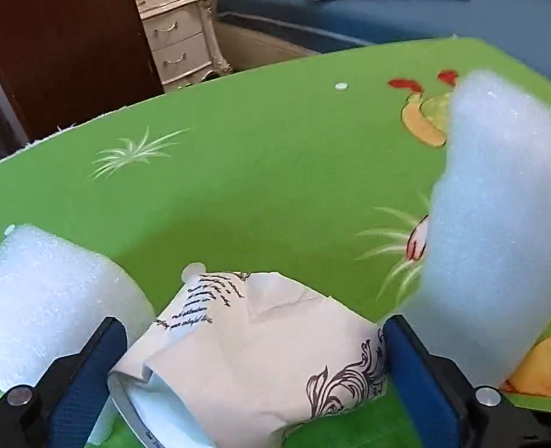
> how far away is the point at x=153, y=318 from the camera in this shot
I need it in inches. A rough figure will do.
5in
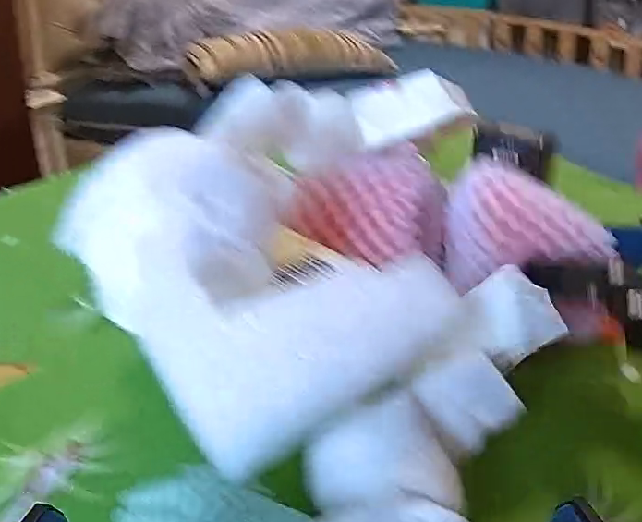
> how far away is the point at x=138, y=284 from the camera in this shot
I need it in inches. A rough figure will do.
7in
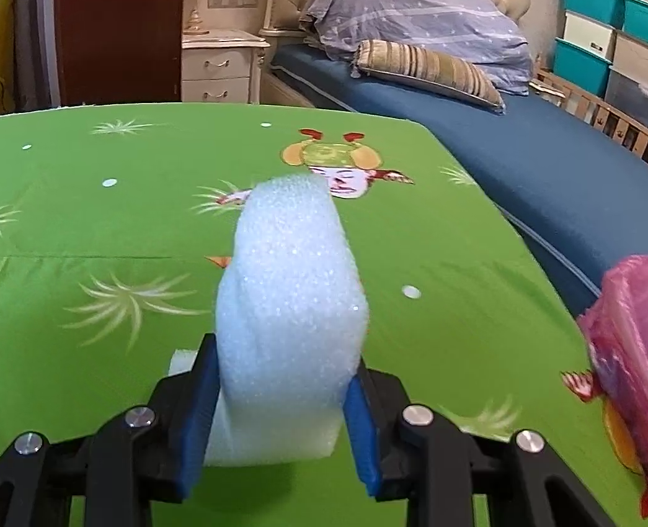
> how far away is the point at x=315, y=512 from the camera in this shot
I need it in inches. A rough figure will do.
5in
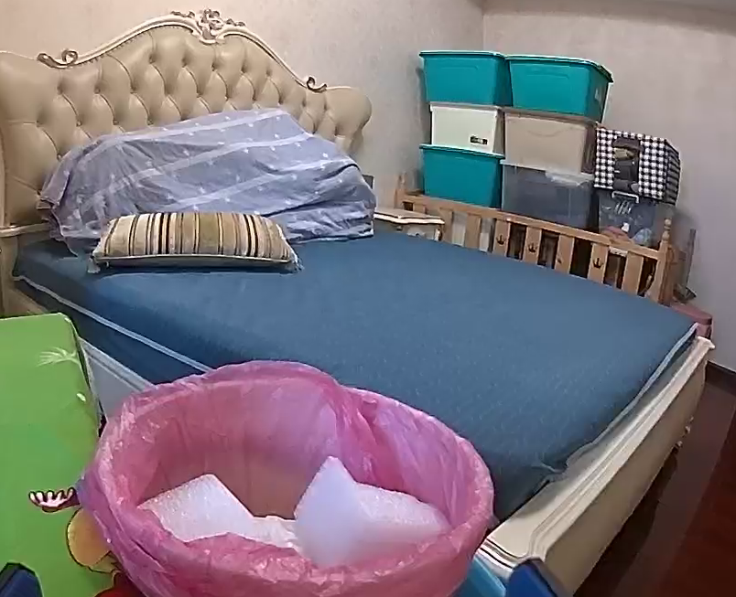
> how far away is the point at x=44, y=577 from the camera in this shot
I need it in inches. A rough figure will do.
9in
